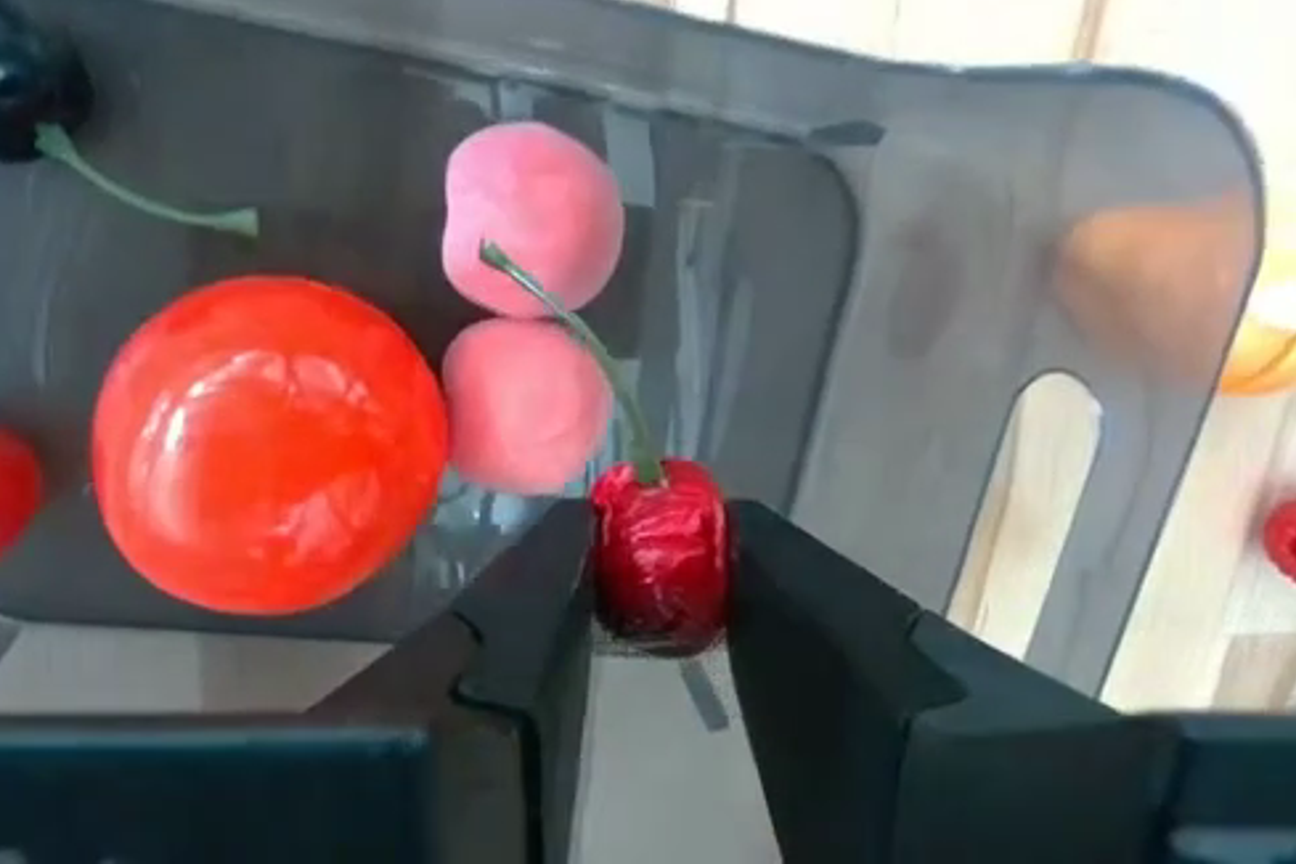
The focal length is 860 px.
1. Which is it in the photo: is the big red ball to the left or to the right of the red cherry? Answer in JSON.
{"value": "left"}
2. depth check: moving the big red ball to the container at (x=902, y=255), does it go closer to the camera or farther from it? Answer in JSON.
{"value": "farther"}
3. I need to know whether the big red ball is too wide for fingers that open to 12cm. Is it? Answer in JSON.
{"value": false}
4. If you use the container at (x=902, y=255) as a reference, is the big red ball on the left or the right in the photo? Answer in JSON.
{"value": "left"}
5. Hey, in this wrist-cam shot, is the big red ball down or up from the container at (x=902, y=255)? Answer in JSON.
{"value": "down"}
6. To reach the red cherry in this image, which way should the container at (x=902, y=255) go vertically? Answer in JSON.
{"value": "down"}
